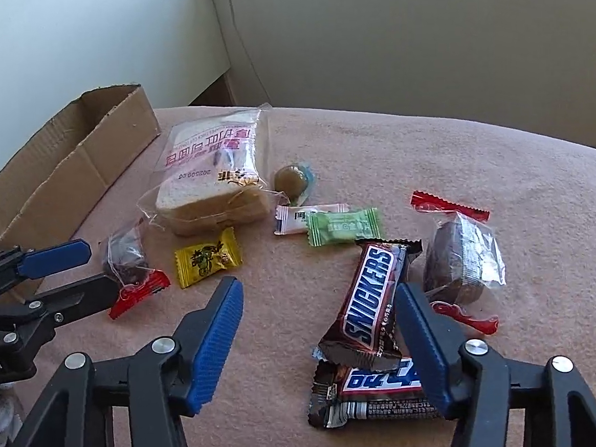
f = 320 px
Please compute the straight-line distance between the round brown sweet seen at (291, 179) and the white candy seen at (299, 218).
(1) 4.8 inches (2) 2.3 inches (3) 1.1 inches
3
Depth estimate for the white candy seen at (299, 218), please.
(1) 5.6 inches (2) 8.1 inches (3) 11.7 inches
2
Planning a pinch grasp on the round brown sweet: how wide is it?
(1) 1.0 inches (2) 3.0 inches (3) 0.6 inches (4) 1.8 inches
1
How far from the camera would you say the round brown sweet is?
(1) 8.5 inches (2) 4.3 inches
1
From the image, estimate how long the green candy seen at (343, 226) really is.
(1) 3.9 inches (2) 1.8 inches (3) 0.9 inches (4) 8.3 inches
2
